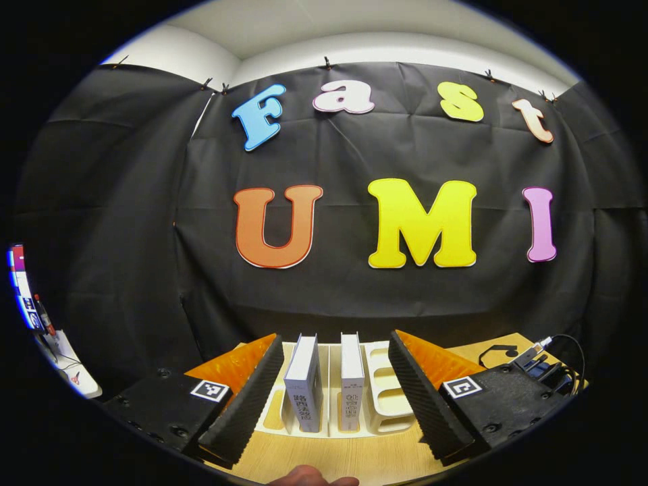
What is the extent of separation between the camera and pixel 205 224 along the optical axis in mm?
646

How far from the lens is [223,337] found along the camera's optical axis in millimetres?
677

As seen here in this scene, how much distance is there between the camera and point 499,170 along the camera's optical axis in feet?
1.506

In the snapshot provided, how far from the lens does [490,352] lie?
44.5 centimetres

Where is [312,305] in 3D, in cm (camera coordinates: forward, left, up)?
(60.0, 3.6, -20.7)

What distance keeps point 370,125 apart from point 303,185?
0.303m

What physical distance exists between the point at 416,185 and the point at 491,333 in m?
0.612

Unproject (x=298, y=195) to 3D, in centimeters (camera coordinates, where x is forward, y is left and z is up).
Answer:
(60.8, 7.7, 15.8)

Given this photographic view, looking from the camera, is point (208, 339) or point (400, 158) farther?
point (208, 339)

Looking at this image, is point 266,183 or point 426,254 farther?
point 266,183

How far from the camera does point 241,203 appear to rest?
2.096 ft

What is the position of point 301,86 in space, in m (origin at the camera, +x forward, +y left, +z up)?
(0.636, 0.107, 0.712)

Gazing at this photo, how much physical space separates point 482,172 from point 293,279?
2.239 ft

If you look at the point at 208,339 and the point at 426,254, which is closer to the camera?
the point at 426,254

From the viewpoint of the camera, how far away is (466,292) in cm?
51.3

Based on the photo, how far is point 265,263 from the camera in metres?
0.617

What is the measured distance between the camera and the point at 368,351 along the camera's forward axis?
0.362 metres

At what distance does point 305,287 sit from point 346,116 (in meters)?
0.629

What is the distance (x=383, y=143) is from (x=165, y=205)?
30.47 inches

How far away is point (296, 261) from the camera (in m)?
0.604

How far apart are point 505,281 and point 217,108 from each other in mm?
1358
